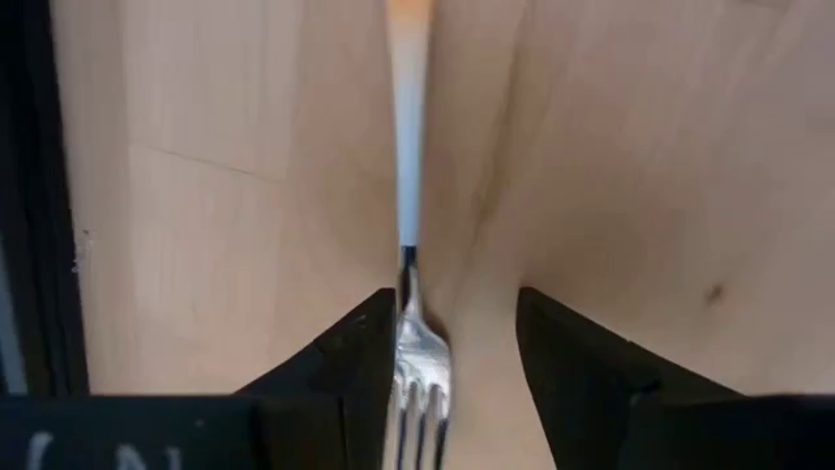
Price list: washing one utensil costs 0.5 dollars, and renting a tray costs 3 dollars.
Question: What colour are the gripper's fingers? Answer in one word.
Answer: Black

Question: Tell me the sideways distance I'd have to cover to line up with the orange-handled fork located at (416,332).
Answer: left: 0.011 m

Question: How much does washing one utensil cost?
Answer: 0.5 dollars

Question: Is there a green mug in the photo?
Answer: No, there is no green mug in view.

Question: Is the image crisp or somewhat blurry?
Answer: Somewhat blurry

